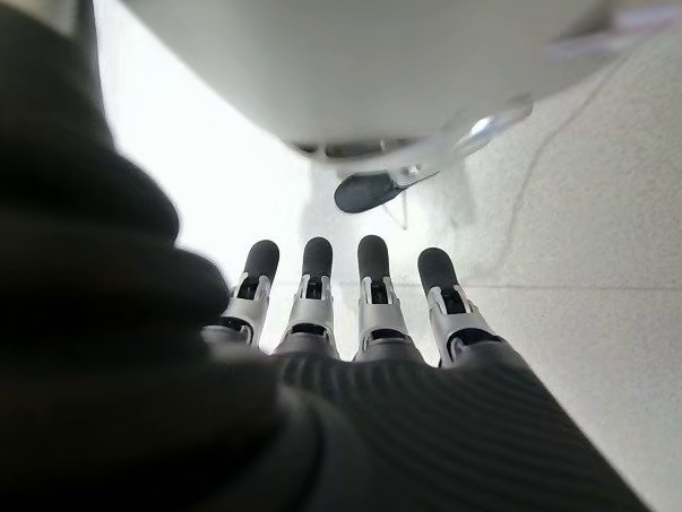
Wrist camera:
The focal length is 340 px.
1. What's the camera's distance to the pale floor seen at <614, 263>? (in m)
0.520
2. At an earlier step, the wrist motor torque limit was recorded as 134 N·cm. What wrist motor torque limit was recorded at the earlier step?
The recorded wrist motor torque limit was 134 N·cm.
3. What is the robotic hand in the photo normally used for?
The robotic hand is normally used for grasping and manipulating objects.
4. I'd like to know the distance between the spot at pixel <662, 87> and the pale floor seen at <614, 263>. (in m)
0.244
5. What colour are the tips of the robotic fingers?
The tips of the robotic fingers are black.
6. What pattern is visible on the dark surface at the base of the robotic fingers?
The dark surface has a pattern of fine curved ridges.
